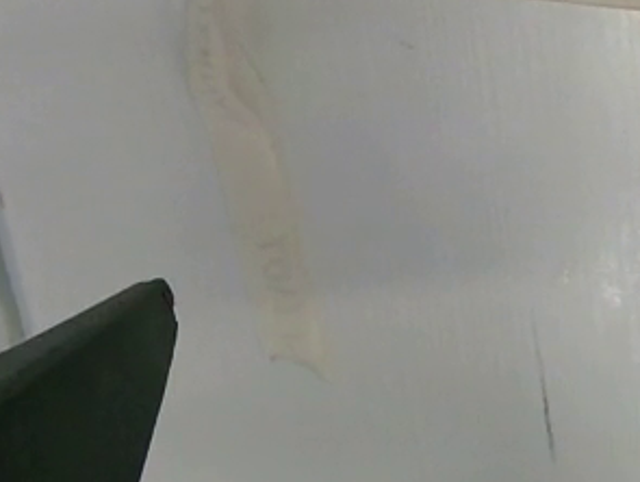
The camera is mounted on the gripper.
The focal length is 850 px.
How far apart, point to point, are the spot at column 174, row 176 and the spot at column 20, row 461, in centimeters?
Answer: 24.7 cm.
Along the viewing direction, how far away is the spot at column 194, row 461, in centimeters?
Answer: 37.9 cm.
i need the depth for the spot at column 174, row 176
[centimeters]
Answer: 34.1 cm.
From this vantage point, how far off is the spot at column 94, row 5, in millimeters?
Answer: 327 mm.
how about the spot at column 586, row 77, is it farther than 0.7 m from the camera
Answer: No.
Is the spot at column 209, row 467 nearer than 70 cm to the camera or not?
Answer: Yes.
